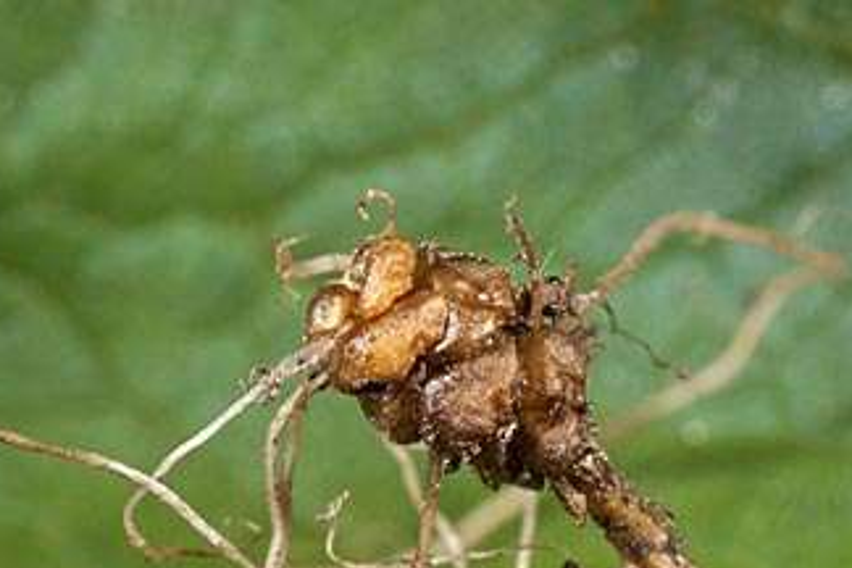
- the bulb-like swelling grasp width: 1.0cm
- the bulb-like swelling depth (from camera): 18.0cm
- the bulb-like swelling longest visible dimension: 1.5cm
